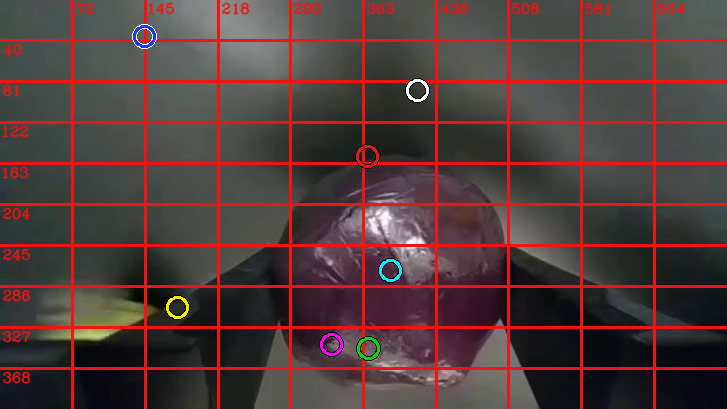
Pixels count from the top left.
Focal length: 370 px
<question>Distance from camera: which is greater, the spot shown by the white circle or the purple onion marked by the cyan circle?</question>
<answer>The spot shown by the white circle is deeper.</answer>
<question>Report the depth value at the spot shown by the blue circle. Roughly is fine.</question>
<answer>0.14m or so.</answer>
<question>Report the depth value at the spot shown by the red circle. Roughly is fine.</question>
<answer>That's 0.15m.</answer>
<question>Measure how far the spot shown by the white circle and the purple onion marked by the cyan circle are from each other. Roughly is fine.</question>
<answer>The distance is about 0.08m.</answer>
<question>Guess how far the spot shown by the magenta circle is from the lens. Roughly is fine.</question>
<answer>Approximately 0.08m.</answer>
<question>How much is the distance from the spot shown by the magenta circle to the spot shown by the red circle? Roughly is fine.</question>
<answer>It's about 0.08m.</answer>
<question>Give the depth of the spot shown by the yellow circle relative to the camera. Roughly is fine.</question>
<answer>The spot shown by the yellow circle sits about 0.07m away.</answer>
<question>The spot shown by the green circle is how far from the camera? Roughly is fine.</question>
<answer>The depth is 0.08m.</answer>
